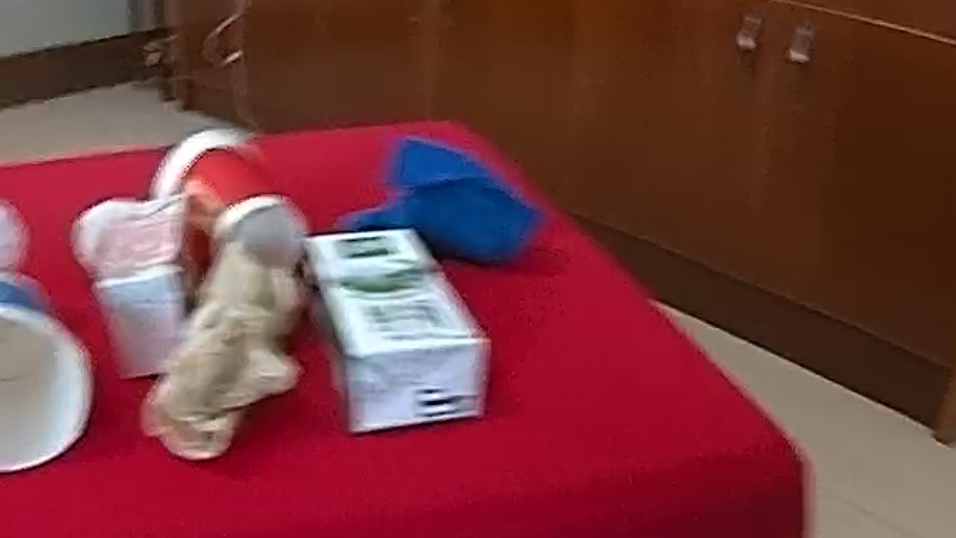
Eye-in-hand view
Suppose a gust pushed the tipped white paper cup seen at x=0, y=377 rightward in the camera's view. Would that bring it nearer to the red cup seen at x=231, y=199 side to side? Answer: yes
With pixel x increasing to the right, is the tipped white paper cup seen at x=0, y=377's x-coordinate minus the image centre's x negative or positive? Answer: negative
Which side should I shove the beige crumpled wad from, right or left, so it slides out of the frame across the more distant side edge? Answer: left
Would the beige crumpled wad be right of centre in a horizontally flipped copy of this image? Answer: yes
